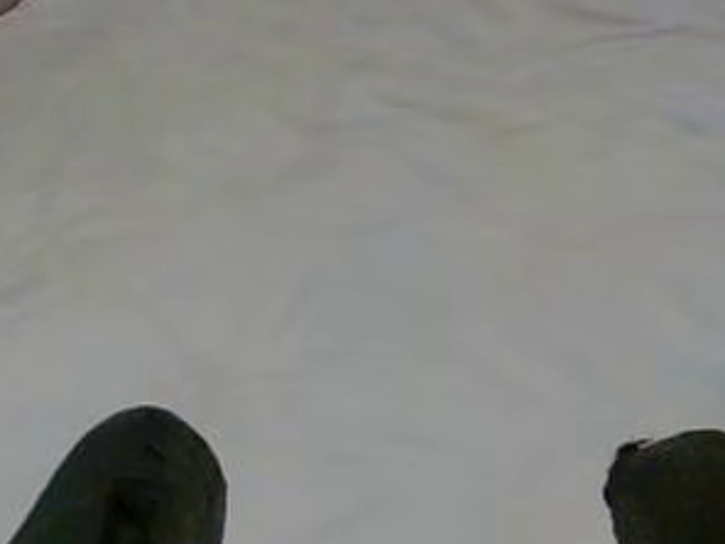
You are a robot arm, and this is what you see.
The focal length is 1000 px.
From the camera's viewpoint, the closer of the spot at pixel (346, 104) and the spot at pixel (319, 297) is the spot at pixel (319, 297).
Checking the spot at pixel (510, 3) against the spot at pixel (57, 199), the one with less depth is the spot at pixel (57, 199).
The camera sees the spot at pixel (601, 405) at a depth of 39 cm.
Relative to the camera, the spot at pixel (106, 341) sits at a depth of 48 cm.
